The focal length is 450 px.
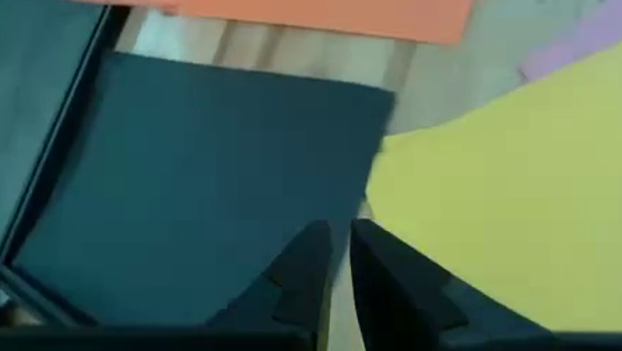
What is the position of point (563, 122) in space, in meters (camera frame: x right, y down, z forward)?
(0.140, -0.030, 0.258)

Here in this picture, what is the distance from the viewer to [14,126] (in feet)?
6.336

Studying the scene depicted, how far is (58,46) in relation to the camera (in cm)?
195.1

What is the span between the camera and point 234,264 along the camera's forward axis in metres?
0.325

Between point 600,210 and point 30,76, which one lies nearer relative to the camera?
point 600,210

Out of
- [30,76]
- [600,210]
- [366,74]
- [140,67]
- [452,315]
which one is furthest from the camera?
[30,76]

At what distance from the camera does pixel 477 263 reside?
25.7cm

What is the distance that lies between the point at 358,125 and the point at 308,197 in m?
0.061

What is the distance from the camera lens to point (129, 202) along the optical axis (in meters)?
0.386

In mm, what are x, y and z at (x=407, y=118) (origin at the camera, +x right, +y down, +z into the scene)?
(63, -38, 299)

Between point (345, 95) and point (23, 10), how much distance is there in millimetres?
2511

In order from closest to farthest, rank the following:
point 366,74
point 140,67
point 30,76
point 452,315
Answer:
point 452,315
point 366,74
point 140,67
point 30,76

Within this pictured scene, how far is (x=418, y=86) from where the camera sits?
0.302m

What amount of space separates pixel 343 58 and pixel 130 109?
8.42 inches

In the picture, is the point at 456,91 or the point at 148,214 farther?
the point at 148,214

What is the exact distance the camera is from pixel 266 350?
3.4 cm

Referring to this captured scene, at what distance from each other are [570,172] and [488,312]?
0.218 metres

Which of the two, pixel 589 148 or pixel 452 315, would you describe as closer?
pixel 452 315

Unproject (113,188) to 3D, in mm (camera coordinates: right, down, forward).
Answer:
(-178, 11, 400)

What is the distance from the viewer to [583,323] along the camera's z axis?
23.0 centimetres

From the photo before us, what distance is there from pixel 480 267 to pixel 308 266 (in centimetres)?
20.4

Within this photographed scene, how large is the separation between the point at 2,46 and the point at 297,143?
2.501m

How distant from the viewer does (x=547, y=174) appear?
254 mm
